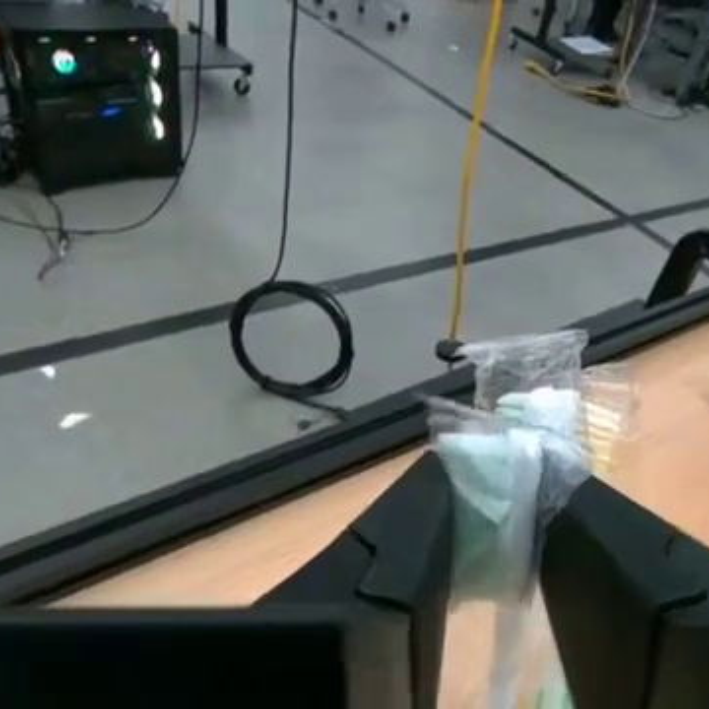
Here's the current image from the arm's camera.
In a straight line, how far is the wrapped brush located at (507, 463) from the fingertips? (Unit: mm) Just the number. 14
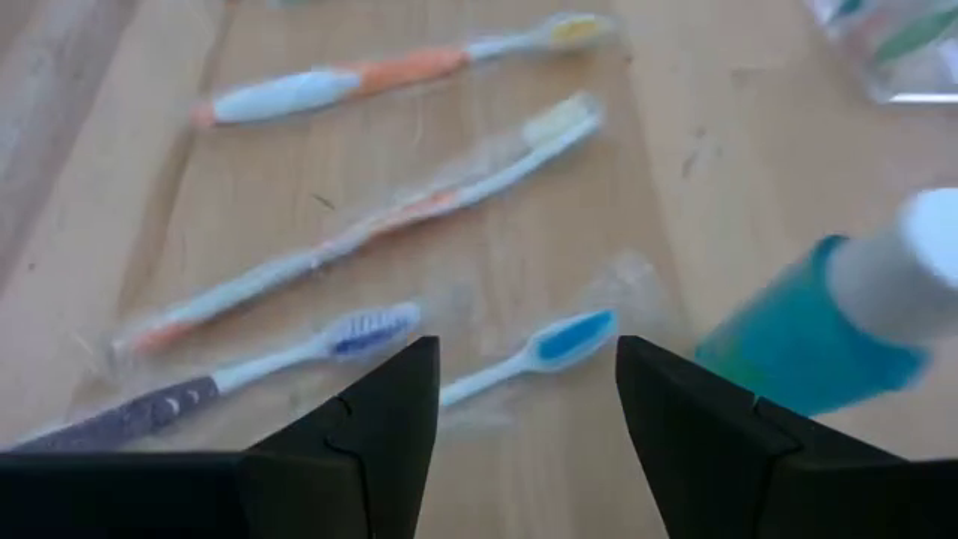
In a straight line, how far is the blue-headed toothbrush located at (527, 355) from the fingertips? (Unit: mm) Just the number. 48
